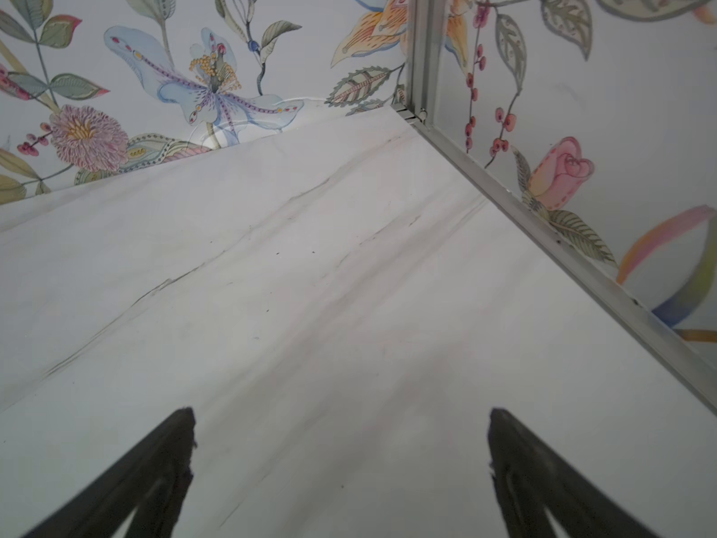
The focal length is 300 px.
> In this picture, how far from the camera is point [538, 275] in inches? Roughly is fine. Tell me briefly.
Maybe 9 inches.
> How far is point [538, 275] located from point [402, 445] in inches? Roughly is fine. Tell me briefly.
About 6 inches.
> how far away is point [402, 445] from the camera in this shot
In inches, please. Roughly is fine. Tell me briefly.
It's about 6 inches away.
> I'd like the distance from the camera to point [6, 23]. In inches, please. Roughly is fine. Tell me briefly.
Point [6, 23] sits about 11 inches away.
